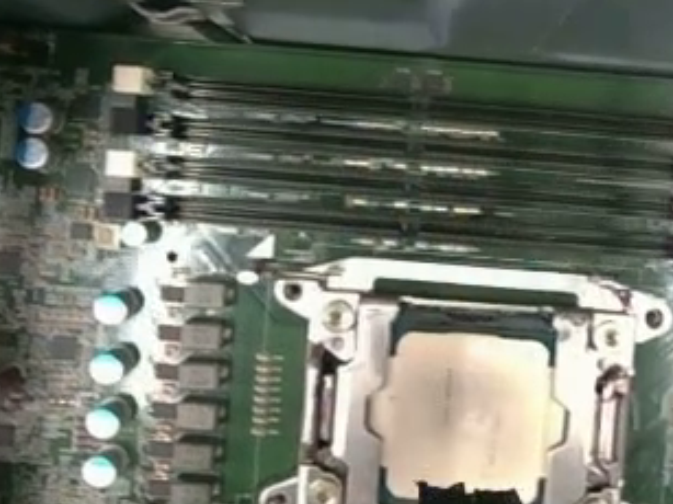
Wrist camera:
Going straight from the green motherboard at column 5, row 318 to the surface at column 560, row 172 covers 151 mm.
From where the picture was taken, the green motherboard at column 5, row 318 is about 239 mm away.
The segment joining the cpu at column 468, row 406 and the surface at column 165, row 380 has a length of 80 mm.
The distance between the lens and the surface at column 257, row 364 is 235 mm.
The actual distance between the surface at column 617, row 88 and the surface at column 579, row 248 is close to 43 mm.
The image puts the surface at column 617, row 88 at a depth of 219 mm.
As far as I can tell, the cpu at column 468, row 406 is 223 mm from the camera.
